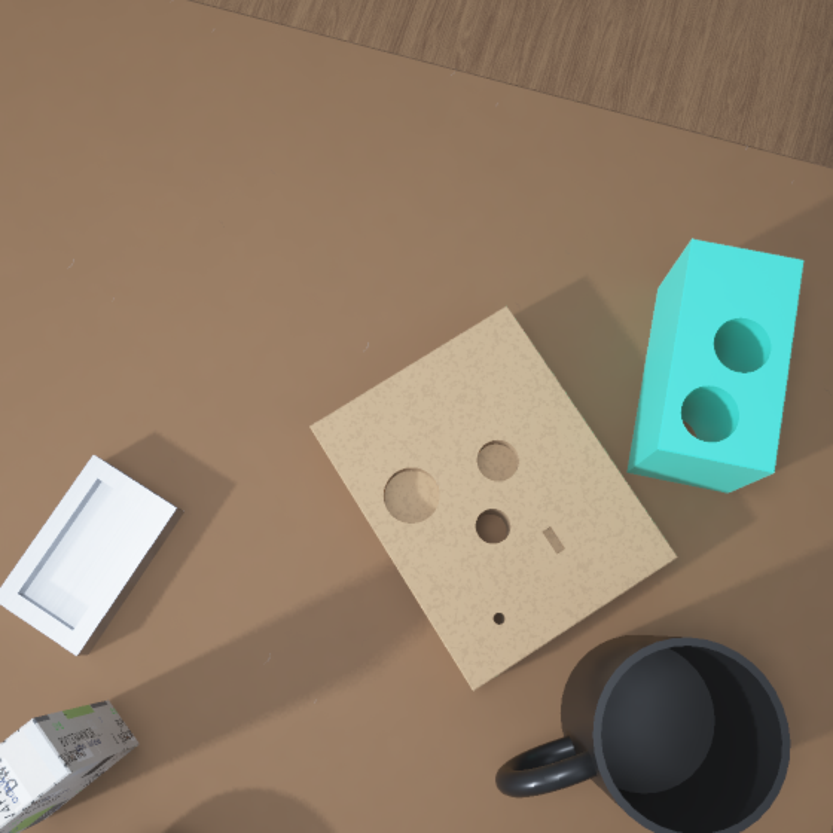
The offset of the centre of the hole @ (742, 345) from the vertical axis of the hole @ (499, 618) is 15.2 cm.
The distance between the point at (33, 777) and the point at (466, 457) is 21.8 cm.
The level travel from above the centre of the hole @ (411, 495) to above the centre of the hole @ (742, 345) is 15.2 cm.
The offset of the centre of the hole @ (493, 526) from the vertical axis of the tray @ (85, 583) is 18.6 cm.
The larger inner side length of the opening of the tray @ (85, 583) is 6.2 cm.
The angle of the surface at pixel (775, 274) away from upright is 90 degrees.
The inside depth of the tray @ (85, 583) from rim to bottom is 0.8 cm.
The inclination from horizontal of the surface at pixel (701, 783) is 90 degrees.
